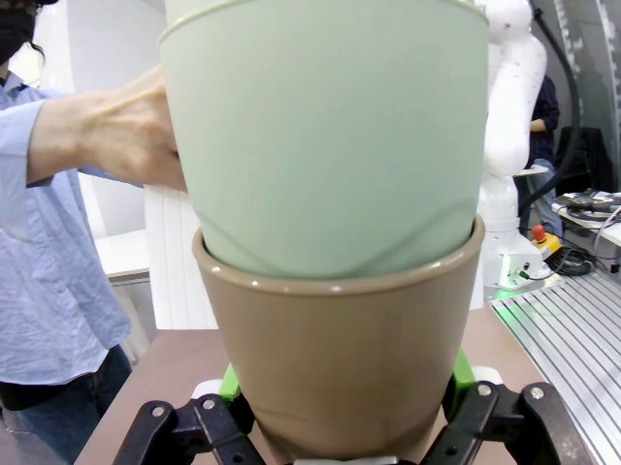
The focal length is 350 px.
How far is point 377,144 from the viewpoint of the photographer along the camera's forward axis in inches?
2.27

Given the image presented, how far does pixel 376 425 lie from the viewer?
0.271 ft

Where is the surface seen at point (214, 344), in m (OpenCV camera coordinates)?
(-0.151, 0.179, 0.573)

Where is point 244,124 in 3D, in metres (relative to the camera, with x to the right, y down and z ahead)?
(-0.010, -0.020, 0.059)

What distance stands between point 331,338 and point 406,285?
0.02 metres

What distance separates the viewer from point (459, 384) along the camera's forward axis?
0.308 ft

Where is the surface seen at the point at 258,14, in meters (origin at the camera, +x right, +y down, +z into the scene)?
(-0.007, -0.037, 0.049)

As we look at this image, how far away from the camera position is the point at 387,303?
66 millimetres

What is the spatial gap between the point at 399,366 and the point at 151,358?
22.81 inches

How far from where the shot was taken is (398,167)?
60mm

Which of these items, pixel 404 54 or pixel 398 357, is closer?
pixel 404 54

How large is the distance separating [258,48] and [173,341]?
24.74 inches

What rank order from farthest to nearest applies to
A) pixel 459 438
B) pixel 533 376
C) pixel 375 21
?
pixel 533 376 > pixel 459 438 > pixel 375 21

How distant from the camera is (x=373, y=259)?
66 millimetres

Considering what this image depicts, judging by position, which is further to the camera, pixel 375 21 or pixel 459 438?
pixel 459 438

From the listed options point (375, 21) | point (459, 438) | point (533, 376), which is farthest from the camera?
point (533, 376)

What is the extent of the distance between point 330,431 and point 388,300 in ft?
0.14

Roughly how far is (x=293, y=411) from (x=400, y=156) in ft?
0.22

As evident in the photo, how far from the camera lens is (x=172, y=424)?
3.41 inches

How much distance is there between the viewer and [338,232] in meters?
0.06

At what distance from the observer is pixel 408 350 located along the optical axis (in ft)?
0.24

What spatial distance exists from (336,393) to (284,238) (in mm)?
39

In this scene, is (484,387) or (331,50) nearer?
(331,50)
